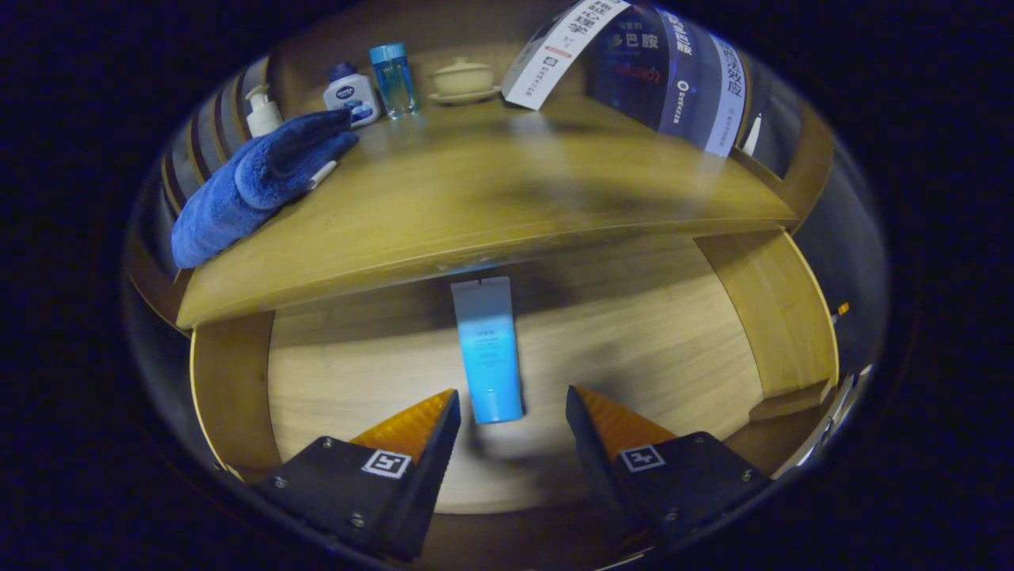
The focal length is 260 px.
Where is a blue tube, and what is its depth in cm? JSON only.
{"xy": [497, 403], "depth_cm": 14.6}
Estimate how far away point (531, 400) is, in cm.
16.4
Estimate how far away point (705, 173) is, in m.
0.121
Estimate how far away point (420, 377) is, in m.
0.173
